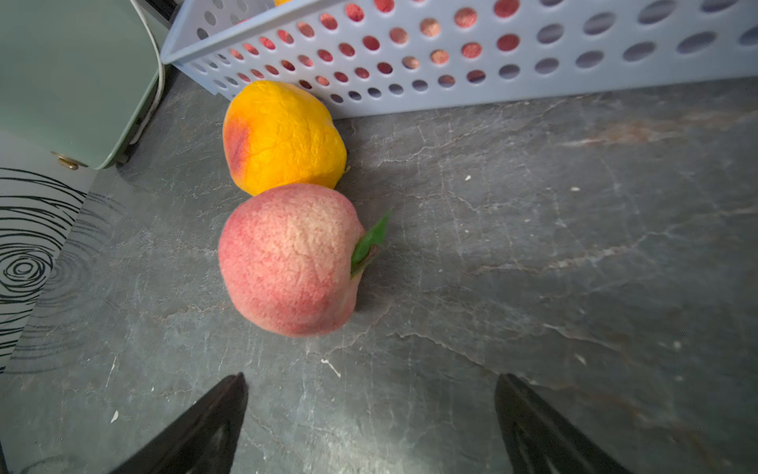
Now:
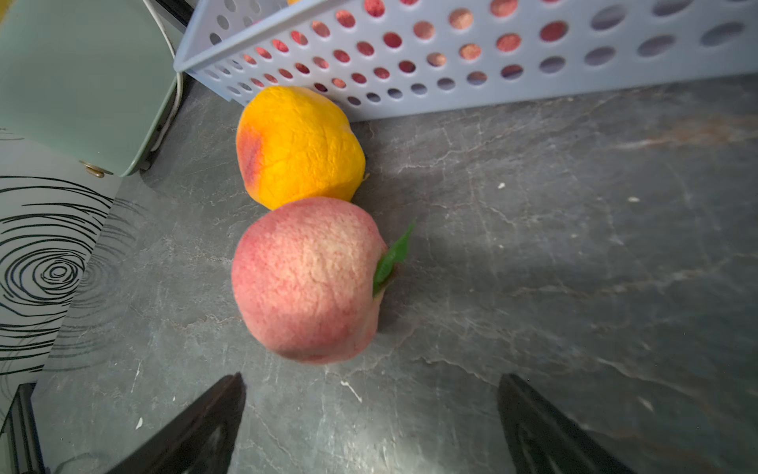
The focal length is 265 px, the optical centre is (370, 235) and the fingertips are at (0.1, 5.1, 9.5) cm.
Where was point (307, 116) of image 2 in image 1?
[292, 109]
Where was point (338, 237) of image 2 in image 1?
[319, 215]
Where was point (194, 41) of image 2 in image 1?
[181, 35]
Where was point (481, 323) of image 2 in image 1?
[448, 299]
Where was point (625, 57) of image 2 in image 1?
[567, 67]
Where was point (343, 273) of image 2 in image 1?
[323, 247]
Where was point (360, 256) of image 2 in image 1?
[339, 233]
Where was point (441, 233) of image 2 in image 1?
[415, 220]
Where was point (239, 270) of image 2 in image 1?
[226, 246]
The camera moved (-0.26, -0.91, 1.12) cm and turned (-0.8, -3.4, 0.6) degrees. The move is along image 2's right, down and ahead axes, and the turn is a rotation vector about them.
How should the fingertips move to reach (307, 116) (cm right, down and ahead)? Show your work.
In image 1: (292, 109)
Lens distortion: small
Without the rotation = (292, 109) rotated by (0.8, 3.4, -0.6) degrees = (307, 107)
Disparity in y = 107 - 116 = -9 px, too small to triangulate
Depth by eye ≈ 13.2 cm
Right of the camera ≈ -3.1 cm
Down from the camera ≈ -5.5 cm
From the fingertips = (right, down, depth) - fingertips = (-3.1, -5.5, 13.2) - (0.1, 5.1, 9.5) = (-3.2, -10.6, 3.7) cm
Would closing now pinch that exact spot? no
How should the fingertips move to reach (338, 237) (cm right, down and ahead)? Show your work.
In image 1: (319, 215)
Lens distortion: small
Without the rotation = (319, 215) rotated by (0.8, 3.4, -0.6) degrees = (335, 212)
Disparity in y = 212 - 237 = -25 px
Pixels from centre = 212 - 235 = -23 px
Depth = (focal length × move down - pixels from centre × move ahead) / disparity = (265 × (-0.91) - (-23) × 1.12) / (-25) = (-241.15 - (-25.76)) / (-25) = -215.39 / (-25) = 8.6 cm
Right of the camera = (x - centre x) × depth / focal length = (338 - 370) × 8.6 / 265 = -1.0 cm
Down from the camera = (y - centre y) × depth / focal length = (237 - 235) × 8.6 / 265 = 0.1 cm
From the fingertips = (right, down, depth) - fingertips = (-1.0, 0.1, 8.6) - (0.1, 5.1, 9.5) = (-1.1, -5.0, -0.9) cm
Would closing now pinch that exact spot? no
